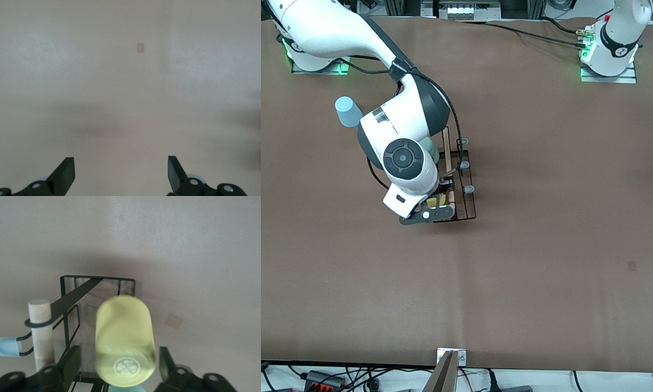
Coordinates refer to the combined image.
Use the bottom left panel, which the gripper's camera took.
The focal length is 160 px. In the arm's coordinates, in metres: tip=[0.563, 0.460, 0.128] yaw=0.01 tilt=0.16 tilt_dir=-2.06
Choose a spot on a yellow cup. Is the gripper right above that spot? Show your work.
Yellow cup: at (124, 344)
Going straight down, the gripper lands at: (121, 352)
Error right in the picture ≈ 0.005 m
Error up in the picture ≈ 0.017 m
Picture right, in the arm's axes = (cos(yaw), sin(yaw)) = (cos(0.01), sin(0.01)) = (1.000, 0.010)
Picture up, in the arm's axes = (-sin(yaw), cos(yaw)) = (-0.010, 1.000)
Move = error right * picture right + error up * picture up = 0.005 * (1.000, 0.010) + 0.017 * (-0.010, 1.000) = (0.005, 0.017) m
Goal = tip + move = (0.563, 0.460) + (0.005, 0.017) = (0.568, 0.477) m
Length of the move = sqrt(0.005^2 + 0.017^2) = 0.018 m
Lined up (within 0.02 m)? 0.018 < 0.02, so yes
